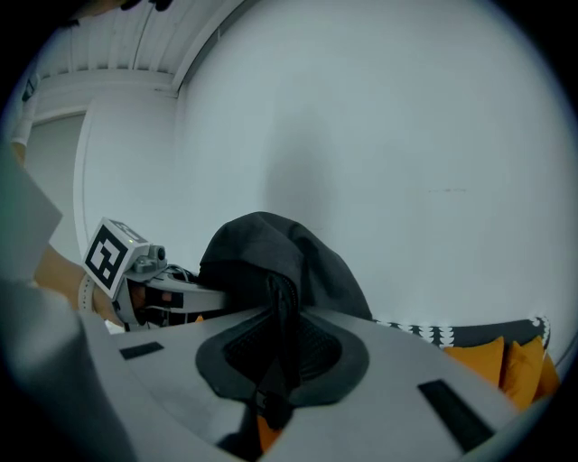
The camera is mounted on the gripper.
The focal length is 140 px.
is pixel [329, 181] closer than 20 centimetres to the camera Nope.
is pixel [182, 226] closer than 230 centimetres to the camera Yep.
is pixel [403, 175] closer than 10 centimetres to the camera Nope.
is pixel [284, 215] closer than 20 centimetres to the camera Nope.
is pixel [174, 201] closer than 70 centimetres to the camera Nope.
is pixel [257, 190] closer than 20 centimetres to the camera Nope.
